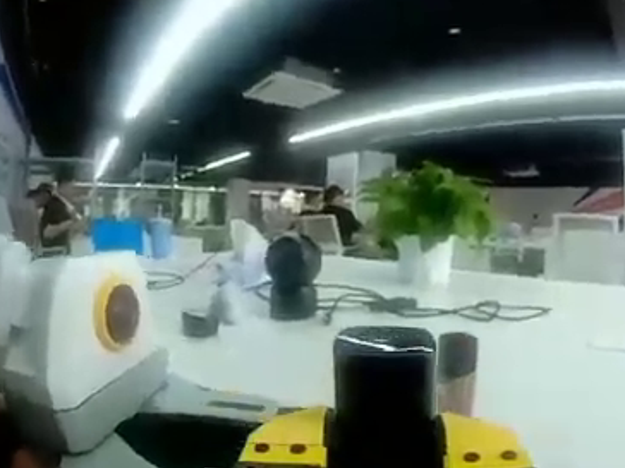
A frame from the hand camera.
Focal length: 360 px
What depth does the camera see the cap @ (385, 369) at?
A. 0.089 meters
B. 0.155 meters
A
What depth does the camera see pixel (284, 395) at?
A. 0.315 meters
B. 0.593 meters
A
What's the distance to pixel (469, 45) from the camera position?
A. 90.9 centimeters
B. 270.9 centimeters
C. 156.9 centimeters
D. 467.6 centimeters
B
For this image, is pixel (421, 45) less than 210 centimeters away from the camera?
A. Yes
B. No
B
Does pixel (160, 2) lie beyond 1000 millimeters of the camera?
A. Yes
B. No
A
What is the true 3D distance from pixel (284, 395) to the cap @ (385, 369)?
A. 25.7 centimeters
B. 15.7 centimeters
A
